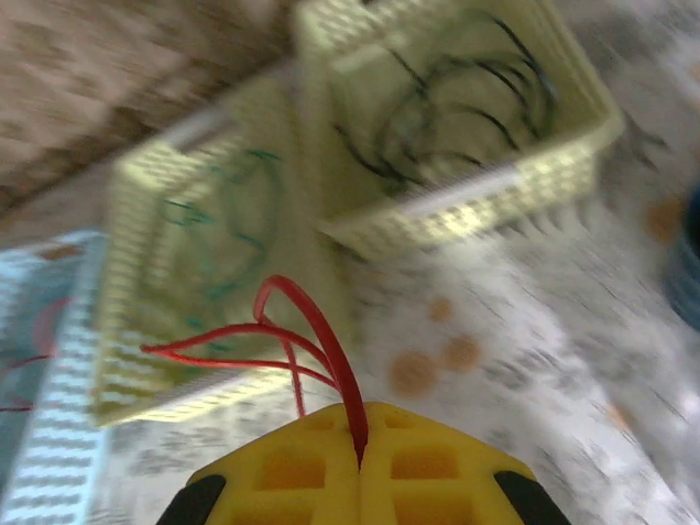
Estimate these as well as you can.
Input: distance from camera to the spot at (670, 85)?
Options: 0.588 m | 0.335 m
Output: 0.335 m
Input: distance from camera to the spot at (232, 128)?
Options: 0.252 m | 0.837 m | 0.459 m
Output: 0.459 m
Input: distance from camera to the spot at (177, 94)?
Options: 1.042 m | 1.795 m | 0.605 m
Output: 0.605 m
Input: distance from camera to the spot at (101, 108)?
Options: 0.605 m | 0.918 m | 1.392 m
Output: 0.605 m
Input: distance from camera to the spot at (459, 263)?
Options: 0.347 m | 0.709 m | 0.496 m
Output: 0.347 m
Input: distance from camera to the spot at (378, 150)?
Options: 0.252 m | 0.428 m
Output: 0.428 m
